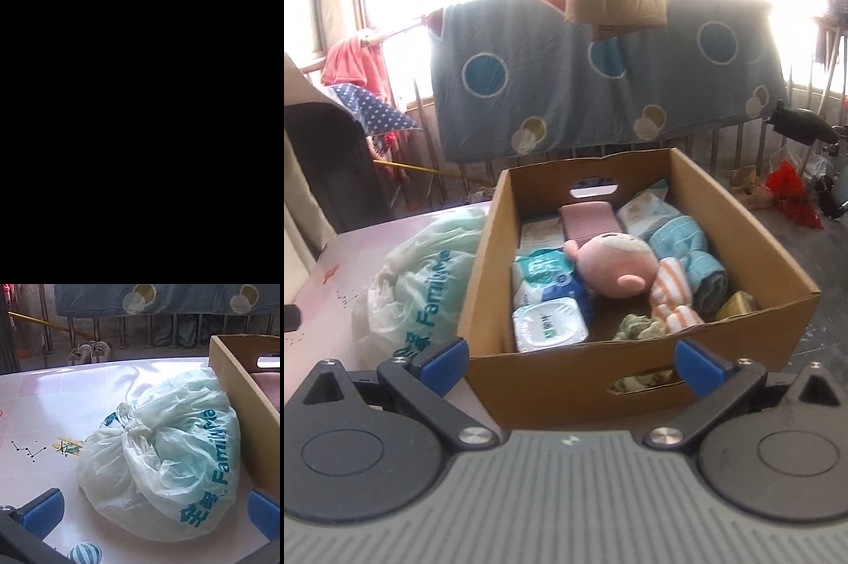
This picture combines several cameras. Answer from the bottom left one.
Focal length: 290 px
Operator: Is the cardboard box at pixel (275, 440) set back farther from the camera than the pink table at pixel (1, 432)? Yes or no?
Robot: no
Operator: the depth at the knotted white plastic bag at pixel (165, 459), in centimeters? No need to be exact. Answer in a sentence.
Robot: In this image, the depth of the knotted white plastic bag at pixel (165, 459) is roughly 33 centimeters.
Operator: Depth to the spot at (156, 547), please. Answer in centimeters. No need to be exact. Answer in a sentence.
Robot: The z-distance from the camera to the spot at (156, 547) is 33 centimeters.
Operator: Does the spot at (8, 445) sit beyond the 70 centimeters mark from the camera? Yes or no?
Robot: no
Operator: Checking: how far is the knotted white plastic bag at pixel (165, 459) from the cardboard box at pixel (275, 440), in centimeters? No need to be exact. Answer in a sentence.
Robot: The segment joining the knotted white plastic bag at pixel (165, 459) and the cardboard box at pixel (275, 440) has a length of 13 centimeters.
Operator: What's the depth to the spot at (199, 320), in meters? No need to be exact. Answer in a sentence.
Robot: The distance between the lens and the spot at (199, 320) is 1.56 meters.
